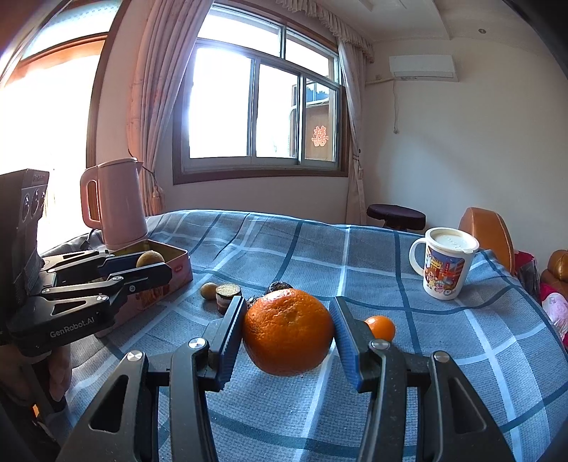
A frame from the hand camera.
1. Compare the depth of the surface at (241, 423) and the pink kettle located at (115, 204). Which is farther?
pink kettle located at (115, 204)
2. the depth at the surface at (366, 253) in metres?
0.395
3. Of the two, the surface at (353, 319) and the surface at (420, 247), which one is farther back?
surface at (420, 247)
4. Which of the surface at (392, 290) and the surface at (327, 413) is at the greater distance from the camera?
surface at (392, 290)
5. From where this photo was taken, how far away is the surface at (191, 105) in metres?
1.115
